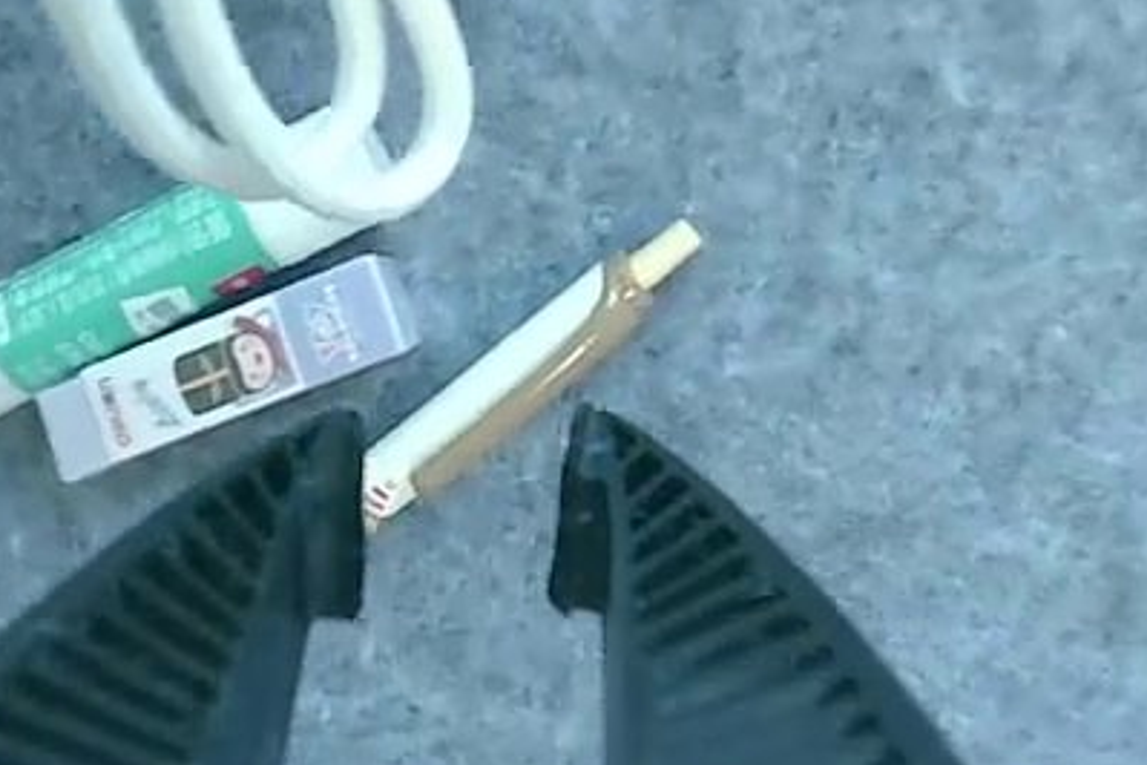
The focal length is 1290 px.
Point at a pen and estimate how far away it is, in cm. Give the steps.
Pixel: (524, 375)
Opposite edges: (501, 343), (548, 401)
Size in the image = sqrt((548 - 501)**2 + (401 - 343)**2) = 75 px
Actual size ~ 1.2 cm
Distance = focal length * actual size / size in the image = 1290 * 1.2 / 75 = 20.6 cm
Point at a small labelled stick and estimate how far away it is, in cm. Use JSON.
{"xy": [228, 369], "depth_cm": 20.6}
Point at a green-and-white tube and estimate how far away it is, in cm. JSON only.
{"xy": [125, 289], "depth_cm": 20.7}
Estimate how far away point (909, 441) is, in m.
0.203
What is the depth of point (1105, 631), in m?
0.198
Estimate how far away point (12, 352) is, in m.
0.209
